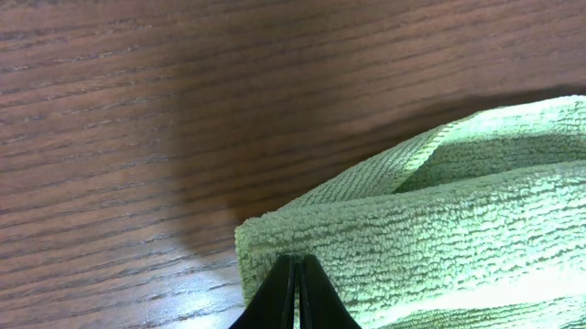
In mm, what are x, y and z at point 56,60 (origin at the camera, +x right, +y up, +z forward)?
(-88, 39, 108)

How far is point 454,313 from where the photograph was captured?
0.120 metres

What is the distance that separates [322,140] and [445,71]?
2.49 inches

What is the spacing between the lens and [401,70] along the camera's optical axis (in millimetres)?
128

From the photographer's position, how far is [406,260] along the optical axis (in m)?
0.098

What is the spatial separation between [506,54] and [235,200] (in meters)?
0.138

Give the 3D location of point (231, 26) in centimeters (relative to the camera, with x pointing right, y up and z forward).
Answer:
(-2.5, 5.5, 11.7)

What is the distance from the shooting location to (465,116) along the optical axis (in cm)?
13.4

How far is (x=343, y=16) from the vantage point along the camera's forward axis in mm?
122

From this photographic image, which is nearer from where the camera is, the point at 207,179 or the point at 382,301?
the point at 382,301

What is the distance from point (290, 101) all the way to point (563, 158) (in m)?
0.121

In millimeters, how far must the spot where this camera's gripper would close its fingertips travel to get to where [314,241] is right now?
12

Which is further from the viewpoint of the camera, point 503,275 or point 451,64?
point 451,64

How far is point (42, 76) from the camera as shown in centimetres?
10.8

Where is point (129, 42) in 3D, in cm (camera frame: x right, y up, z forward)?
(-6.3, 4.6, 11.1)

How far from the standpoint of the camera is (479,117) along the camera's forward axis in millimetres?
121

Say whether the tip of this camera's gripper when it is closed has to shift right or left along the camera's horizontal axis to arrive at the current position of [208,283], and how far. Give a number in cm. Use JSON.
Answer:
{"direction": "left", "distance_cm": 3.5}

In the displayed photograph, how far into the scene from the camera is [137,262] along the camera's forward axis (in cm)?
11.8

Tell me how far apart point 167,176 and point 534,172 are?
13.9 centimetres

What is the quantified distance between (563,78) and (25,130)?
231 mm

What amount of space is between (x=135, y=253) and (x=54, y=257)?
0.097 ft

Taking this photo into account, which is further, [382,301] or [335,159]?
[335,159]

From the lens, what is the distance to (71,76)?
0.359ft

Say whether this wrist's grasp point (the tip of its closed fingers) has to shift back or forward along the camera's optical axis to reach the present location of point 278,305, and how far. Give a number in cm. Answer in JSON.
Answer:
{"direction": "back", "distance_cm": 3.3}

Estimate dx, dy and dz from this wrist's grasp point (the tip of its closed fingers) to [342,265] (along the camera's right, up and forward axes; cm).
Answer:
(1.6, 0.1, 0.1)
